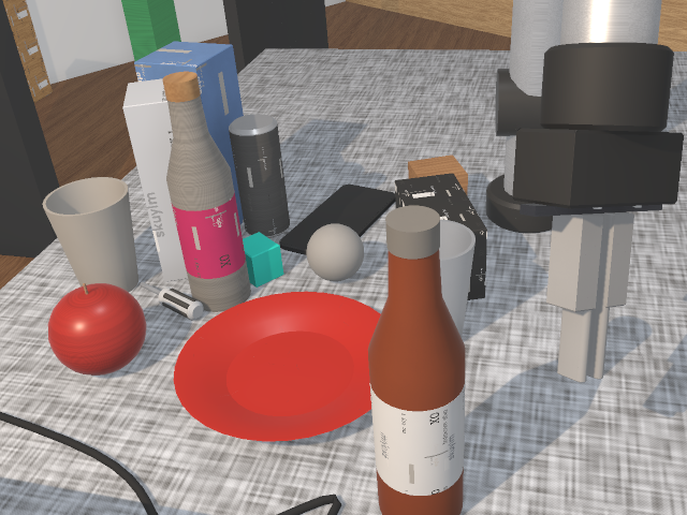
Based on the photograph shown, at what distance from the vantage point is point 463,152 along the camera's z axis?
3.357 feet

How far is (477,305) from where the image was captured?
2.393 feet

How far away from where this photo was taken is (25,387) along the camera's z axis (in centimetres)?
67.5

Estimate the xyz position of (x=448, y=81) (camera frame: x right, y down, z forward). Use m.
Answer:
(0.176, -0.297, 1.266)

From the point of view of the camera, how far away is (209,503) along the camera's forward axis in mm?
549

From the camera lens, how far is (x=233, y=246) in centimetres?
72.5

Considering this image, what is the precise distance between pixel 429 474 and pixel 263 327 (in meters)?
0.27

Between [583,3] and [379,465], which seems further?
[379,465]

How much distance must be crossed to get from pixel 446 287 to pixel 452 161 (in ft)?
0.95

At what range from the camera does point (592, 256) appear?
449 millimetres

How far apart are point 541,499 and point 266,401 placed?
232 mm

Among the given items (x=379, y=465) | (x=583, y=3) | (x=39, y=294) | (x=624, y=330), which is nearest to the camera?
(x=583, y=3)

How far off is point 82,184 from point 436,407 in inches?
19.46

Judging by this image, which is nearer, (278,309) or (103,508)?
(103,508)

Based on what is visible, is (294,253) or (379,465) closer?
(379,465)

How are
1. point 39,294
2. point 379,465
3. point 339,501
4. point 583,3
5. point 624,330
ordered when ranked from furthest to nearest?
point 39,294 > point 624,330 > point 339,501 > point 379,465 > point 583,3

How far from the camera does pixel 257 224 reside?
85.4cm

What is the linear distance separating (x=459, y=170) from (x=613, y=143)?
1.419 ft

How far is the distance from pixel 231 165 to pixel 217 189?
176mm

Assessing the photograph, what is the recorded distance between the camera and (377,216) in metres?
0.88

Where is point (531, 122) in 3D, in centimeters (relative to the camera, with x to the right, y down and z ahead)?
(19.4, -13.9, 77.5)

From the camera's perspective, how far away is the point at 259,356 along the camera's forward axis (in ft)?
2.23

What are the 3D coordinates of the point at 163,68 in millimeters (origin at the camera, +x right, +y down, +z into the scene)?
(-186, -197, 782)
